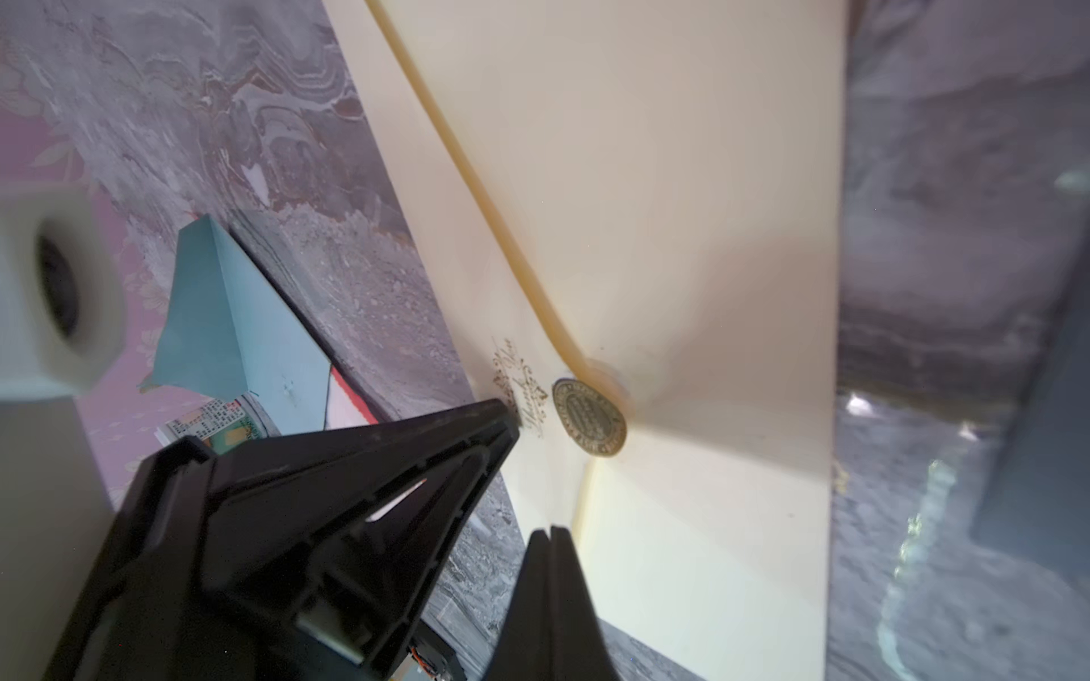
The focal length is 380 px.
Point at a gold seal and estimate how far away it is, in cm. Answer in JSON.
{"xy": [592, 419], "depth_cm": 11.4}
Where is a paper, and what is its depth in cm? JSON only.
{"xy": [236, 346], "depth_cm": 31.7}
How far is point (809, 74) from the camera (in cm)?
5.6
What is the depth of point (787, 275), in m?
0.069
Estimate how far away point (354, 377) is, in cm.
21.1
